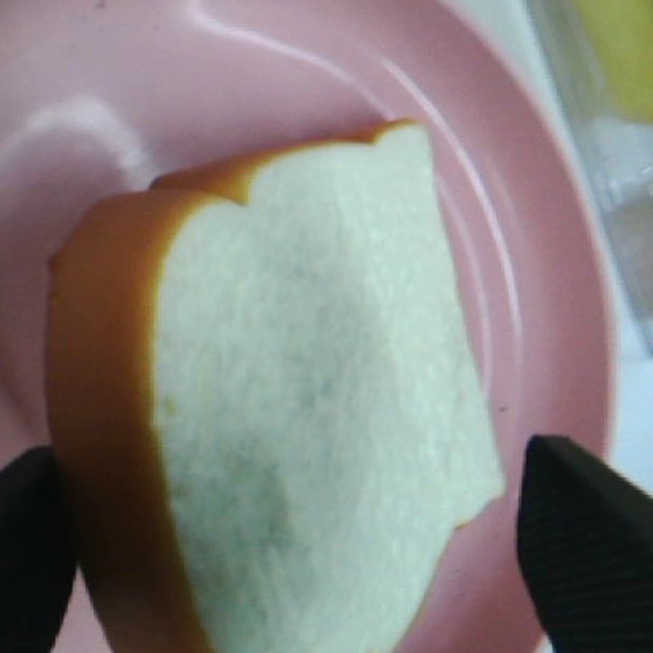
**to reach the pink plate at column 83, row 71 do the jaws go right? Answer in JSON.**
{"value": false}

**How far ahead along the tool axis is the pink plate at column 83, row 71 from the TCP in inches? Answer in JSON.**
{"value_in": 3.0}

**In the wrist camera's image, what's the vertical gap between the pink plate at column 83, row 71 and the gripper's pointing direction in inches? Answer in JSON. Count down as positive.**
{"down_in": -2.2}

